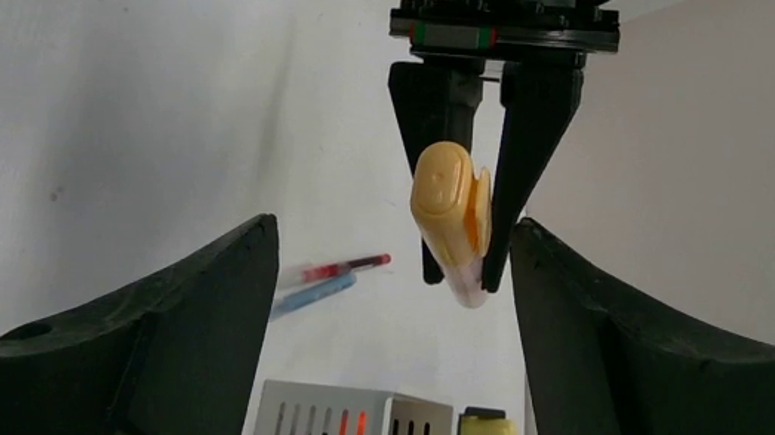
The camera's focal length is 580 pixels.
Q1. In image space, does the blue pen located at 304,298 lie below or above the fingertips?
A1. below

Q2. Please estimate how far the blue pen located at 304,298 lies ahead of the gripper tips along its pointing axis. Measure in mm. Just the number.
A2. 112

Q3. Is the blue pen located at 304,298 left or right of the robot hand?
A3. left

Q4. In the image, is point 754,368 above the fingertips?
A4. no

